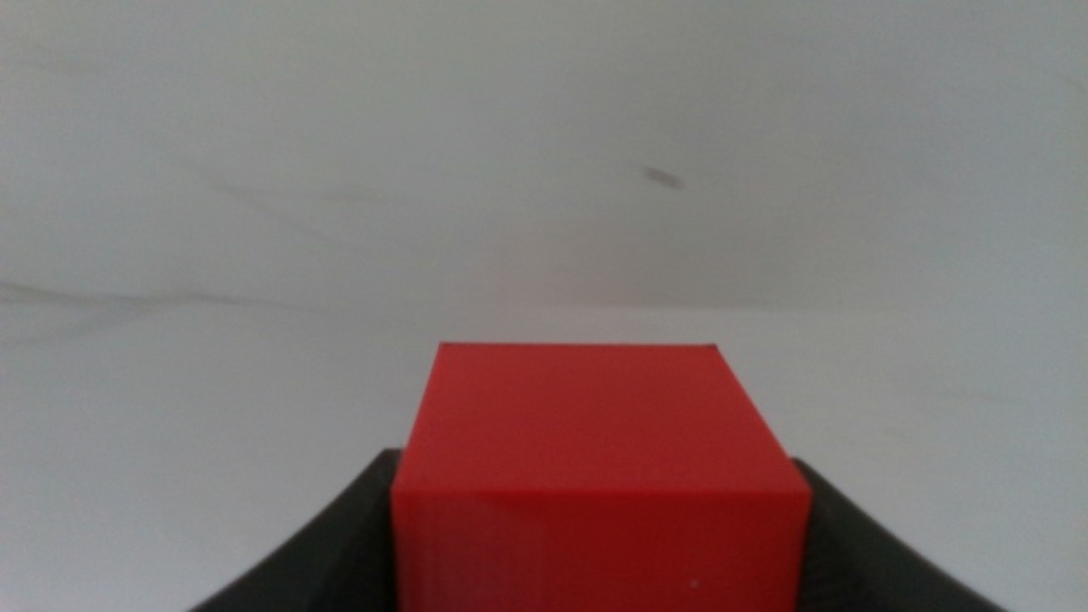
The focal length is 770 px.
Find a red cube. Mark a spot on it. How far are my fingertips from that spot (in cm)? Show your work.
Where the fingertips would meet: pixel (587, 509), depth ≈ 11.9 cm
Red cube: pixel (602, 493), depth ≈ 9.7 cm
Ahead = object depth - fingertip depth = 9.7 - 11.9 = -2.2 cm
Right of the fingertips ≈ 0.1 cm
Down from the fingertips ≈ -0.8 cm
Straight-line distance = √(ahead² + right² + down²) = √((-2.2)² + 0.1² + (-0.8)²) = 2.3 cm
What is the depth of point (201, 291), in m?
0.181
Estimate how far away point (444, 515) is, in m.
0.096
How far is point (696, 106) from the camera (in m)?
0.178
